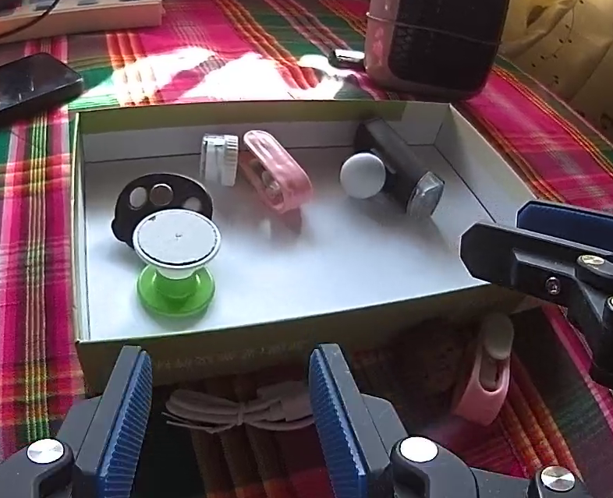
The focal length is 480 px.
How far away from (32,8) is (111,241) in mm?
306

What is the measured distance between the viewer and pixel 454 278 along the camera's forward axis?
0.815 feet

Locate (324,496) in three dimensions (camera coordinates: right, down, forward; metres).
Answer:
(0.009, 0.090, 0.159)

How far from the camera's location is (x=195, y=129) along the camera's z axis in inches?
10.26

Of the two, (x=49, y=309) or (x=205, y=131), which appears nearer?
(x=49, y=309)

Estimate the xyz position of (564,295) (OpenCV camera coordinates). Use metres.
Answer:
(0.075, 0.014, 0.124)

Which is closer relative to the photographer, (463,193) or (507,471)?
(507,471)

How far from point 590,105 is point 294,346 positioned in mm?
889

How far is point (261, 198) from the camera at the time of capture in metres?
0.255

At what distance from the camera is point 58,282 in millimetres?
195

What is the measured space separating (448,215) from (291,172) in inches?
4.11

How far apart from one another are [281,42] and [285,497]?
1.291 feet

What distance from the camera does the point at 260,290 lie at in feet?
0.707

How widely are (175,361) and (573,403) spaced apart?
0.194m

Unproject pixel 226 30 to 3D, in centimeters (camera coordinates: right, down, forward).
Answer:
(-7.2, -21.3, 42.8)

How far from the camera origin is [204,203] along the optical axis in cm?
21.5

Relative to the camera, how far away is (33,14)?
0.345 metres

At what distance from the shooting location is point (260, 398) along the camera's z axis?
6.83 inches

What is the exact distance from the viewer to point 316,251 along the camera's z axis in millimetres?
240

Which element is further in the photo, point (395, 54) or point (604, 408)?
point (395, 54)

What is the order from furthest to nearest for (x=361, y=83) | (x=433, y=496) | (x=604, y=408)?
(x=361, y=83) > (x=604, y=408) > (x=433, y=496)

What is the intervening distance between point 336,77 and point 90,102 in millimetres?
199

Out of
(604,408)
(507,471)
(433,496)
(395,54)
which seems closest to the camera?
(433,496)
